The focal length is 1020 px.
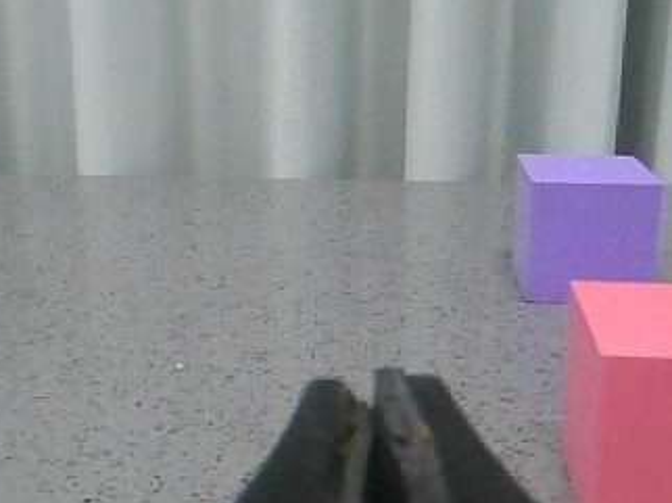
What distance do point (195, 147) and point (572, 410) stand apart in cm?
47.7

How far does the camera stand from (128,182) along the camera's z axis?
0.715 metres

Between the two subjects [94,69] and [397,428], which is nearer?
[397,428]

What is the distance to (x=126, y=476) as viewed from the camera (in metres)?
0.341

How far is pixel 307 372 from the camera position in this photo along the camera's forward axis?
0.417 metres

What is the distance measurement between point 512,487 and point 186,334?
37.3cm

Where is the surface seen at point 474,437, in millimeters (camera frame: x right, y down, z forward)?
(14, 18, 102)

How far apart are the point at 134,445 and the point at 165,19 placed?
0.431 meters

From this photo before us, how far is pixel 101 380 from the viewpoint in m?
0.410

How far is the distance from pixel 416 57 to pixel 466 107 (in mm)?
52

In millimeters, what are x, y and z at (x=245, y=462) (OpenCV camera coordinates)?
(-30, 71, 349)

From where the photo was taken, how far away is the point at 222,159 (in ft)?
2.474

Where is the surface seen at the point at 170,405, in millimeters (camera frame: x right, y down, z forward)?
(-62, 58, 390)

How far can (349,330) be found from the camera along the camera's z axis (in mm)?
457

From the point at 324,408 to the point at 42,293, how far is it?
41.8cm

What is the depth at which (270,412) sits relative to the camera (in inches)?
15.11

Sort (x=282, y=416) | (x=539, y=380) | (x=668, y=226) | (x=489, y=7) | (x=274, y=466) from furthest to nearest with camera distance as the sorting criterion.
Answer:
(x=489, y=7), (x=668, y=226), (x=539, y=380), (x=282, y=416), (x=274, y=466)

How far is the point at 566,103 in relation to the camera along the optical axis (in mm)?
711

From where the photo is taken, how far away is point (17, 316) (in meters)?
0.477

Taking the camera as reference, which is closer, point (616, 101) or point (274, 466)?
point (274, 466)

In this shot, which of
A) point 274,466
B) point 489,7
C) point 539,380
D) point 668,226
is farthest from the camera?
point 489,7

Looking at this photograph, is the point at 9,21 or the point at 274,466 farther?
the point at 9,21

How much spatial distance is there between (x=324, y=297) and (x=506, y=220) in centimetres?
17.5
